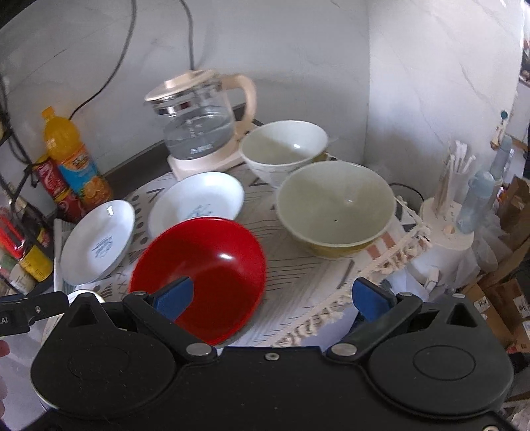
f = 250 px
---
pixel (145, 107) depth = 49.7 cm.
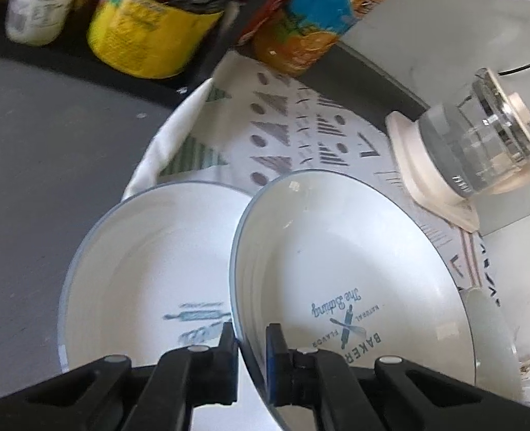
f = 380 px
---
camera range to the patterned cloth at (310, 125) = 44.6 cm.
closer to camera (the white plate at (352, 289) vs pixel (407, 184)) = The white plate at (352, 289).
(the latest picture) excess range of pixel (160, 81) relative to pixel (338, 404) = 23.4 cm.
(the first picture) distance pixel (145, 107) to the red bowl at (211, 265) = 43.9 cm.
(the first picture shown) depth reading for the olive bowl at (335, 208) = 38.0 cm.
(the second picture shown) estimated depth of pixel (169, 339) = 23.8 cm.
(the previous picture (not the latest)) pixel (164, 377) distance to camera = 4.3 cm.
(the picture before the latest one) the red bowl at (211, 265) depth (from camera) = 31.9 cm.
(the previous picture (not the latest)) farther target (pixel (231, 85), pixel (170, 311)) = Pixel (231, 85).
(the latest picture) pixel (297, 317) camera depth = 18.0 cm.
